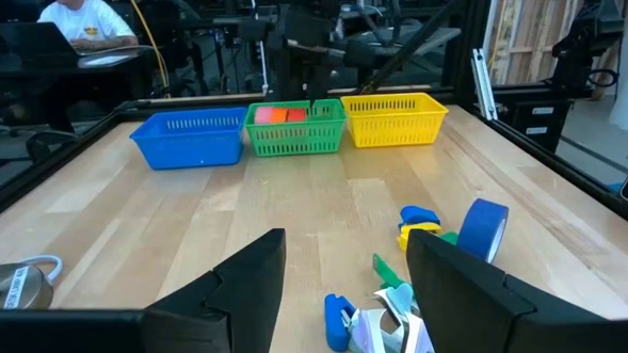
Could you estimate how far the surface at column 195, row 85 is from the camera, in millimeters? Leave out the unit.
3055
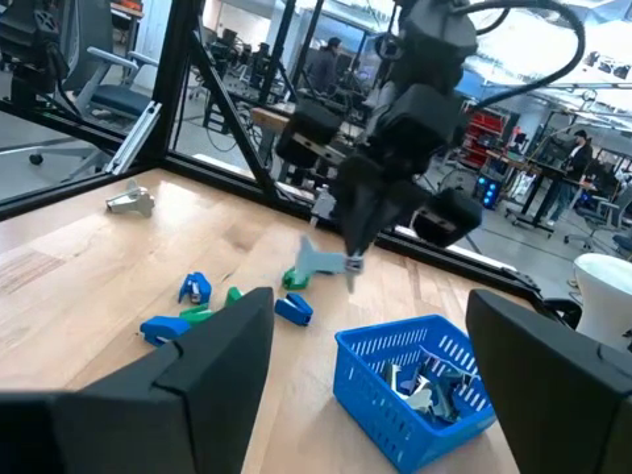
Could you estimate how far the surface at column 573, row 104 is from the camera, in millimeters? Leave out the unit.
4319
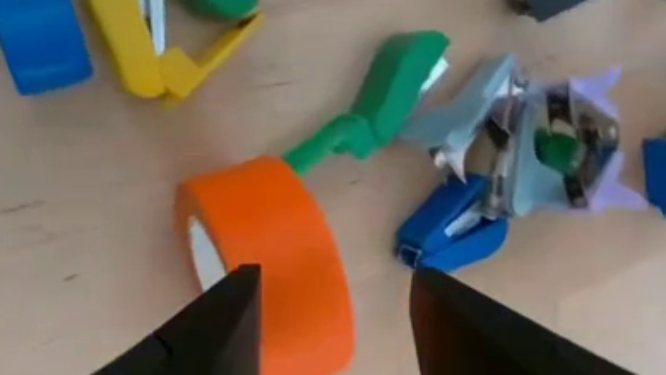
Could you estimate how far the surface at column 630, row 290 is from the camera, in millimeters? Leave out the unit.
286
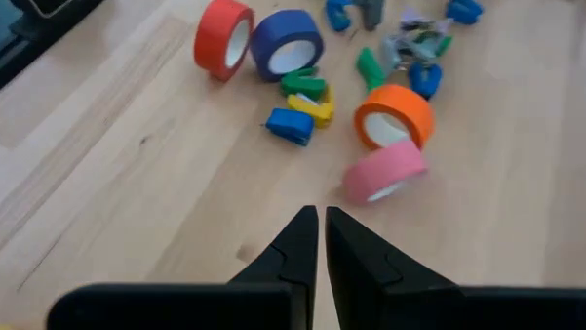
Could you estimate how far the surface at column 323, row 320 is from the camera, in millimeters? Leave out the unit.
234
